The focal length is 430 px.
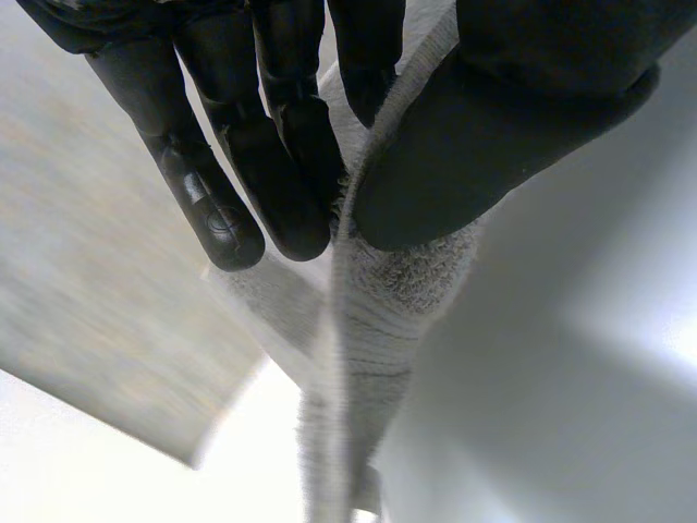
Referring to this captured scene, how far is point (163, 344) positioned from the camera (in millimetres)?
612

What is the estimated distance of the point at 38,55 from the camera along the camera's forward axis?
52.2 cm

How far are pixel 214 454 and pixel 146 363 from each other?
16.1 centimetres

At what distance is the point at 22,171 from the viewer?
0.54 meters

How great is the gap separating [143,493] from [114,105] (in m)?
0.49

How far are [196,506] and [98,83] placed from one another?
550 millimetres

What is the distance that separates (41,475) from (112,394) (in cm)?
14.9

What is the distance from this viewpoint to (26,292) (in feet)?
1.83

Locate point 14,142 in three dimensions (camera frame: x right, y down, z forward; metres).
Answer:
(-0.419, -0.154, 0.530)

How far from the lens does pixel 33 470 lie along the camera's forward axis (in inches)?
18.19

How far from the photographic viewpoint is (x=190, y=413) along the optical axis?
0.64 metres

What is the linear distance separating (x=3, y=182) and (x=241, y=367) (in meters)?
0.39

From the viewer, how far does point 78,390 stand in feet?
1.95

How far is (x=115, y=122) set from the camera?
554 millimetres

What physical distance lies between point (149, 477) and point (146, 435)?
8.2 cm

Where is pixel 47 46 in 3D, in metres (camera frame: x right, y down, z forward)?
(-0.373, -0.270, 0.523)

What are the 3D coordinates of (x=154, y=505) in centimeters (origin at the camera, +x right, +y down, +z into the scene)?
(-23.9, 29.4, 51.9)

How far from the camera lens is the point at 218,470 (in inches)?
21.43
